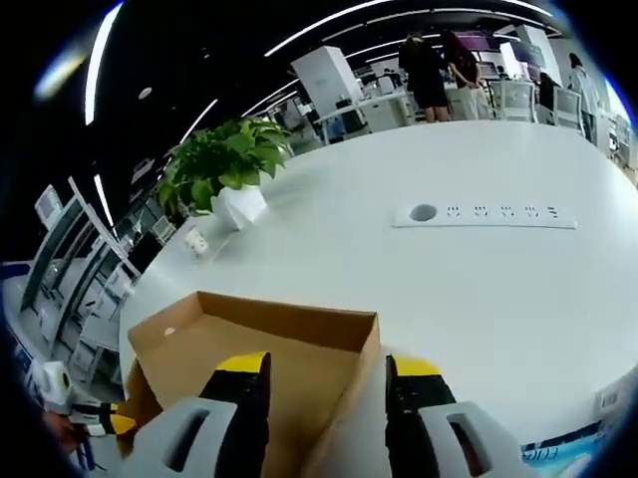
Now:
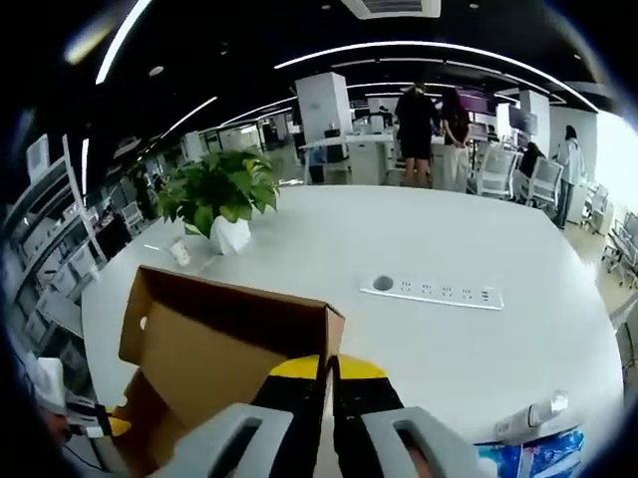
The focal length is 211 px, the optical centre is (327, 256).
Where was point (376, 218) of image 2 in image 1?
[401, 154]
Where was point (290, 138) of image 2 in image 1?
[305, 121]
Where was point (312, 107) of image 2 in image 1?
[316, 83]
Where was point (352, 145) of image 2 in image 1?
[366, 108]
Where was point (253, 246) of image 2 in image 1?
[271, 213]
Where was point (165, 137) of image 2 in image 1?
hidden
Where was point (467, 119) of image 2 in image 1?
[472, 58]
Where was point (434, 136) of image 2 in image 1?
[446, 84]
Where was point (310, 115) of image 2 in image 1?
[317, 91]
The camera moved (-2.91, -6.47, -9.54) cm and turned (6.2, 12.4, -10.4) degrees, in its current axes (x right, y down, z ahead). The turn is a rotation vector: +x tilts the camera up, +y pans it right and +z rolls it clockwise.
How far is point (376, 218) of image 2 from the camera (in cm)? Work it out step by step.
Same point in image 1: (401, 154)
Lens distortion: too large to triangulate
Depth ≈ 63.8 cm
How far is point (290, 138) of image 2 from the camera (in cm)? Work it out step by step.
Same point in image 1: (305, 121)
Lens distortion: too large to triangulate
Depth ≈ 512.0 cm
